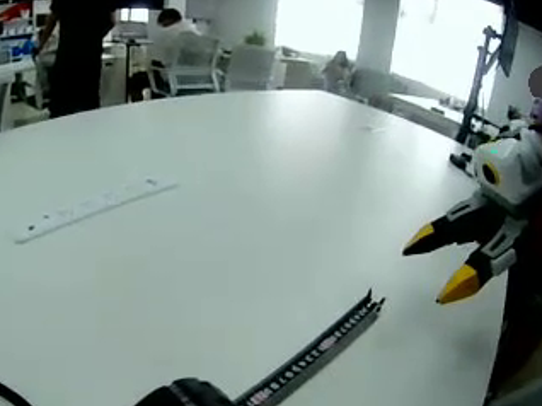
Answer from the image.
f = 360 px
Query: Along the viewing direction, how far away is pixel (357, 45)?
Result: 493.2 cm
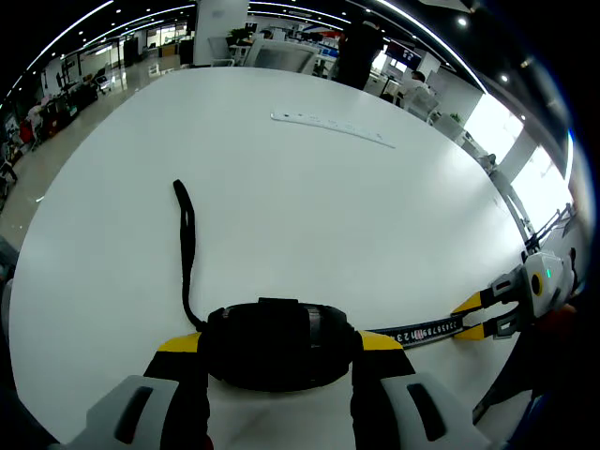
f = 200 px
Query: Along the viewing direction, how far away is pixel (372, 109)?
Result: 49.8 cm
